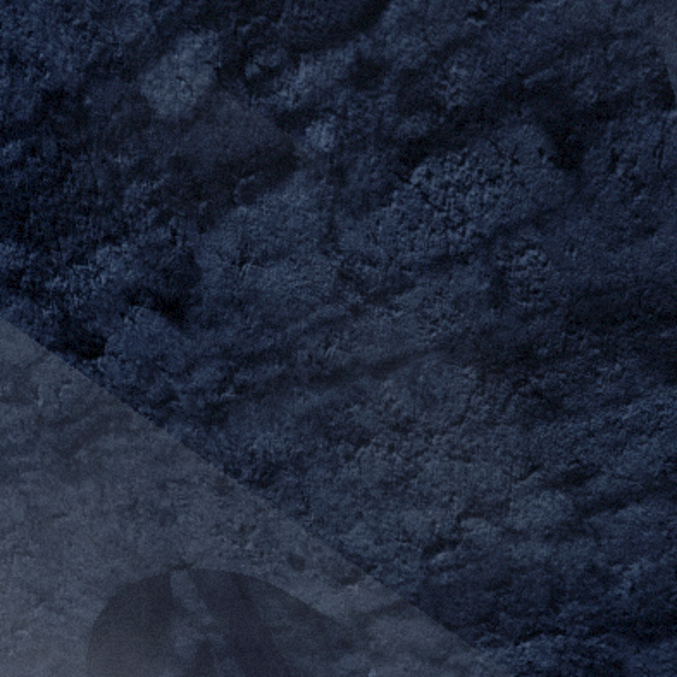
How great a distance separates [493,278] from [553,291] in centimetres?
13

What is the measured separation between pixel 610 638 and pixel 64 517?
1.70m

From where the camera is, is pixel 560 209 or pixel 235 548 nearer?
pixel 560 209

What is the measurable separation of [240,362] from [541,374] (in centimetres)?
77

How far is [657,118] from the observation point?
3.51 ft

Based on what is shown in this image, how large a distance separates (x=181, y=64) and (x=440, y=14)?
22.9 inches

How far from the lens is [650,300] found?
1138 mm

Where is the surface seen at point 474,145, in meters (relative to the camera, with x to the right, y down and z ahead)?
(0.29, -0.39, 1.19)

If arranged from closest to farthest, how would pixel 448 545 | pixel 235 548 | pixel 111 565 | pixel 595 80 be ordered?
pixel 595 80 < pixel 448 545 < pixel 235 548 < pixel 111 565

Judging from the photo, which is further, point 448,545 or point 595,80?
point 448,545

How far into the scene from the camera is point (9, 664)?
212cm

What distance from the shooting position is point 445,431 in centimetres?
135

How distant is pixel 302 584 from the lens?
1.60 meters

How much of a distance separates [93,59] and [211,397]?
33.0 inches

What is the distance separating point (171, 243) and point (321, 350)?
0.46 m

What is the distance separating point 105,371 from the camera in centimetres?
163

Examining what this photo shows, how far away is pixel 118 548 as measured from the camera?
179cm

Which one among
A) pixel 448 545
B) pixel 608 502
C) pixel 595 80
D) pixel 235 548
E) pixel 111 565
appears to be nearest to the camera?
pixel 595 80

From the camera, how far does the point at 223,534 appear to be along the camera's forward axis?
5.39ft

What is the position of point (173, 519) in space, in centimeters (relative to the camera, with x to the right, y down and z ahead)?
(-50, 56, 169)

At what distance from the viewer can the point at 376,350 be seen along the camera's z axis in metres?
1.36

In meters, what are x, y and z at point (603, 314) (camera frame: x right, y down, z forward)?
(0.58, -0.05, 1.17)

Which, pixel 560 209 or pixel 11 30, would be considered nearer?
pixel 560 209
